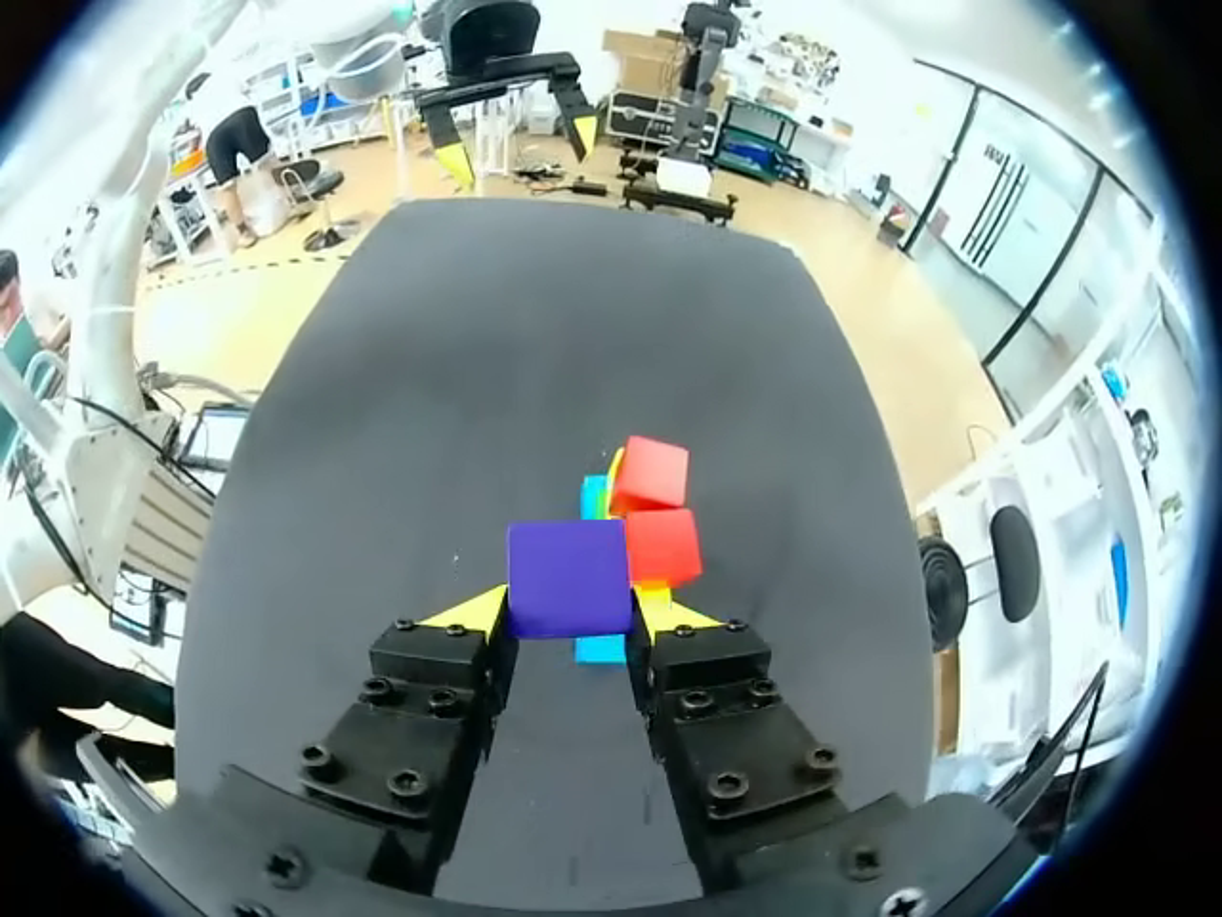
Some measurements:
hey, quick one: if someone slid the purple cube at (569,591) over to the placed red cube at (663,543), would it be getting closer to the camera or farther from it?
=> farther
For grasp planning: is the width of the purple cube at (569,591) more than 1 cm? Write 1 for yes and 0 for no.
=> 1
